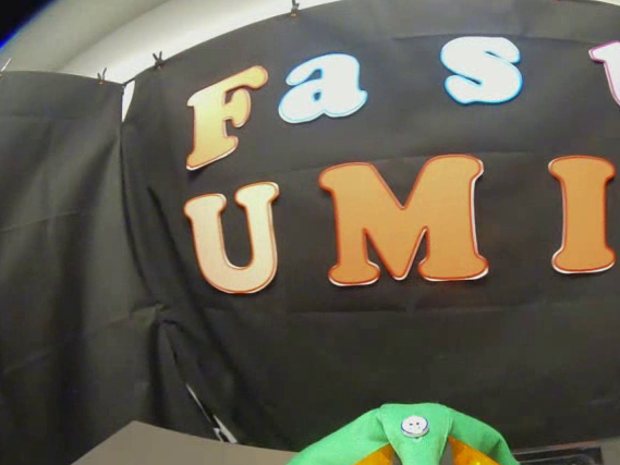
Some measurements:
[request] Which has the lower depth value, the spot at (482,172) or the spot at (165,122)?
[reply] spot at (482,172)
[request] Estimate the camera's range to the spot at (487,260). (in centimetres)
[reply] 71.3
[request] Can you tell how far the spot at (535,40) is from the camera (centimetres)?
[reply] 68.2
